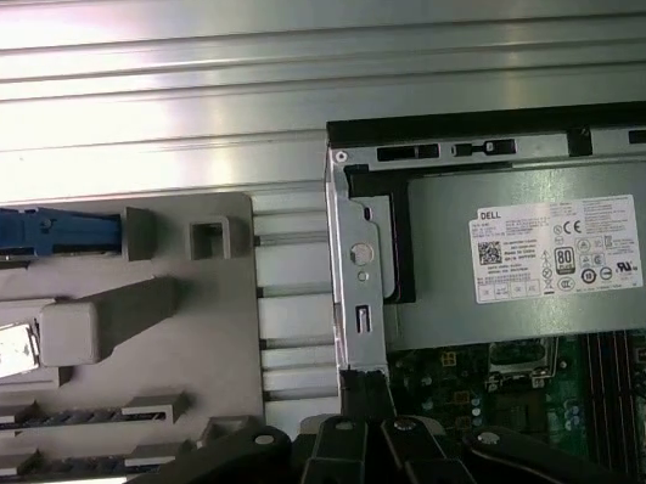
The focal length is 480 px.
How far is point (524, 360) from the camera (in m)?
0.349
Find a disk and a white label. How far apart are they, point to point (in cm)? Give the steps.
Disk: pixel (54, 231), depth ≈ 24.9 cm
White label: pixel (531, 257), depth ≈ 21.7 cm
Difference in the image plane ≈ 23.5 cm
Depth difference = 24.9 − 21.7 = 3.2 cm
Total distance = √(difference in the image plane² + depth difference²) = √(23.5² + 3.2²) = 23.7 cm
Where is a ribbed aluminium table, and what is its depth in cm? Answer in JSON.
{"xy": [313, 32], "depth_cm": 37.9}
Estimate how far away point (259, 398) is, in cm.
36.1
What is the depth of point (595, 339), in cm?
35.3
